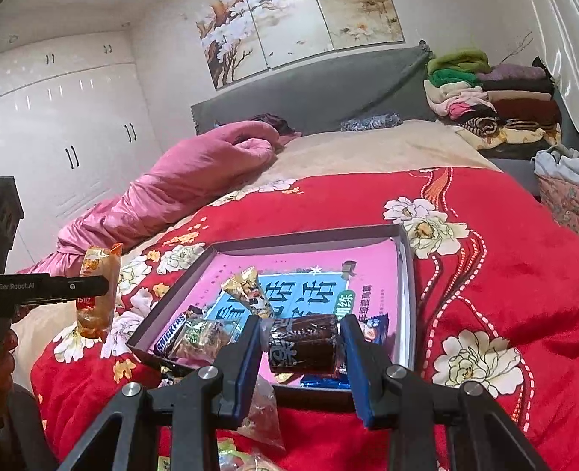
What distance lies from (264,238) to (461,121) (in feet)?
4.790

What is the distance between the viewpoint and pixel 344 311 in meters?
0.250

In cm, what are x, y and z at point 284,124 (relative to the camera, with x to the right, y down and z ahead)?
(-4.5, -85.5, 190.6)

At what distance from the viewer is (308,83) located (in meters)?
1.893

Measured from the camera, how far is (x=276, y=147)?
1638 mm

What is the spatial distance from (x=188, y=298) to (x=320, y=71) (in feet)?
6.865

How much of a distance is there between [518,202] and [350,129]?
155.9 centimetres

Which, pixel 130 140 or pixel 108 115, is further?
pixel 130 140

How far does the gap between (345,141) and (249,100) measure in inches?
50.12

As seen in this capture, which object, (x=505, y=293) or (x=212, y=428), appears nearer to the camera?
(x=212, y=428)

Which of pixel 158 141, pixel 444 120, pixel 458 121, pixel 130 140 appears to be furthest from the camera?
pixel 158 141

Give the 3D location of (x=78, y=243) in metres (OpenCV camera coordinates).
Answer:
(-0.703, 0.012, 0.664)

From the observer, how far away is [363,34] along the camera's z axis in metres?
1.653

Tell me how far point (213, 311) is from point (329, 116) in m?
1.940

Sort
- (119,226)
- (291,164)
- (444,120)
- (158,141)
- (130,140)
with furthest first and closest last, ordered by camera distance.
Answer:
(158,141) > (130,140) > (444,120) > (291,164) > (119,226)

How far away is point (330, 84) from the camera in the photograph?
1830 millimetres

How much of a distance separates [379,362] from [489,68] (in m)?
1.903

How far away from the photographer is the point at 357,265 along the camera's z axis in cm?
30.8

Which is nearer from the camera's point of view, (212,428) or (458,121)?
(212,428)

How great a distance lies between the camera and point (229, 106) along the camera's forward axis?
2198 millimetres

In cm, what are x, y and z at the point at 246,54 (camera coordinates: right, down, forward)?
(-42.9, -171.4, 203.4)

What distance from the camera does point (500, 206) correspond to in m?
0.318

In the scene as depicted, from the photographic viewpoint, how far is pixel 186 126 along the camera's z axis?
2.540 metres
